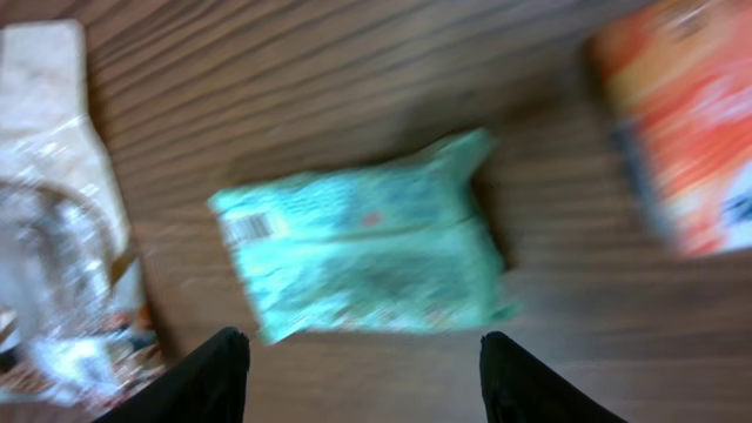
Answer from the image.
| the teal packet at x=364, y=253 range from camera | 147 mm |
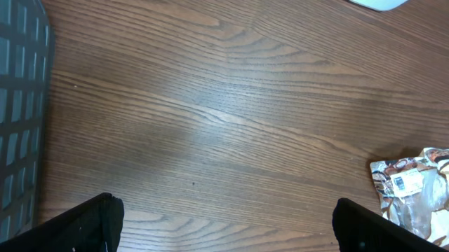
| the white barcode label at x=405, y=179 range from camera | 377 mm |
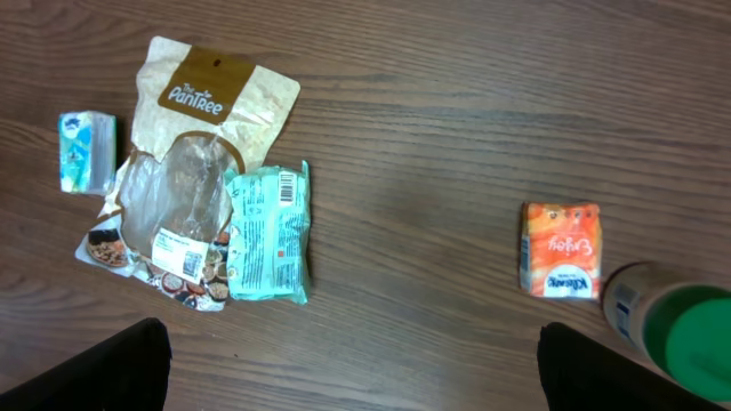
| the orange pack at x=562, y=228 range from camera | 281 mm |
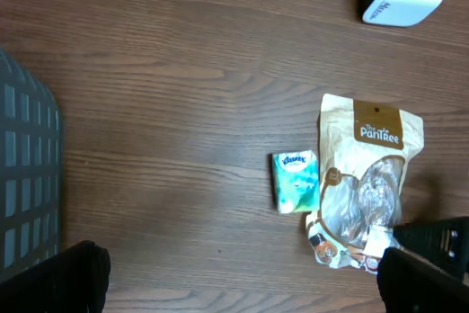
| the teal packet at x=296, y=165 range from camera | 356 mm |
